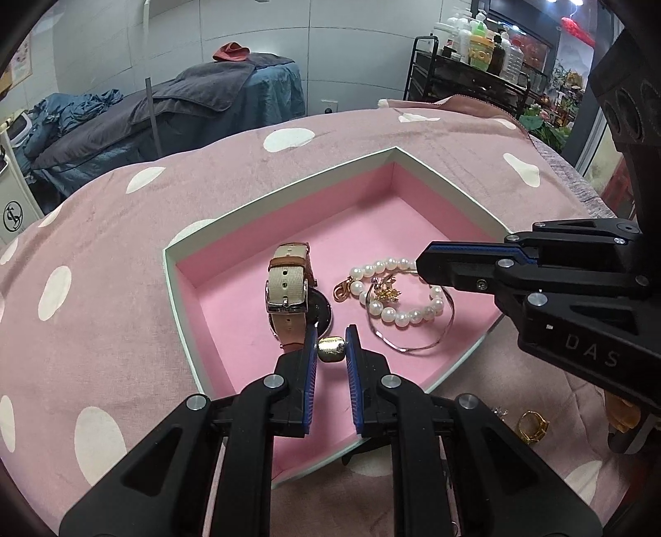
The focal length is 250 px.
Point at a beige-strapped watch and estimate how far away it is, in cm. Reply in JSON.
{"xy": [290, 280], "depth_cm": 11.3}
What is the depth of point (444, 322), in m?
0.155
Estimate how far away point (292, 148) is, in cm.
28.1
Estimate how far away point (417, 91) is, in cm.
73.5
